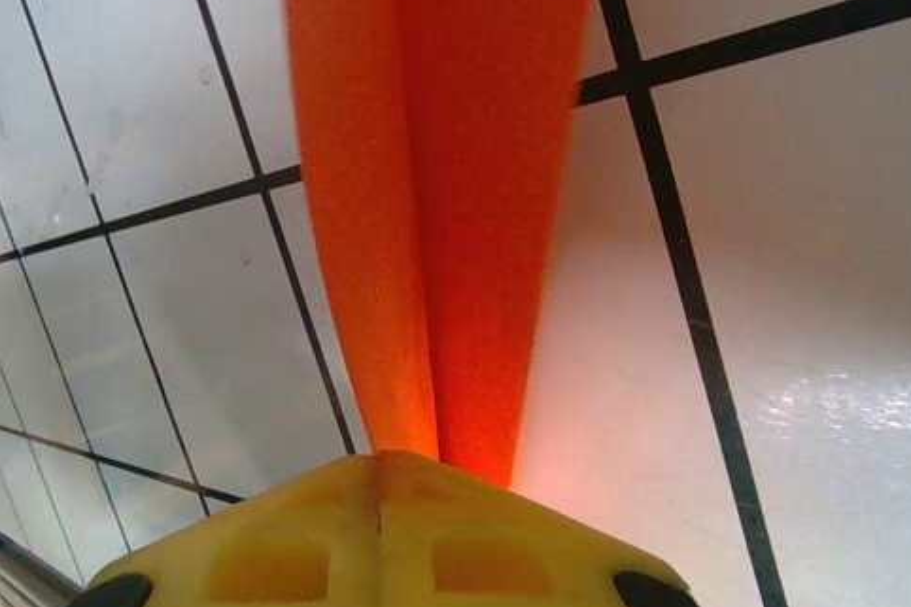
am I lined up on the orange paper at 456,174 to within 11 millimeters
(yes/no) No.
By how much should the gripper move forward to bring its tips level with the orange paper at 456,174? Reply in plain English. Counting only the direction the gripper points, the orange paper at 456,174 is ahead of the jaw tips by 5.5 centimeters.
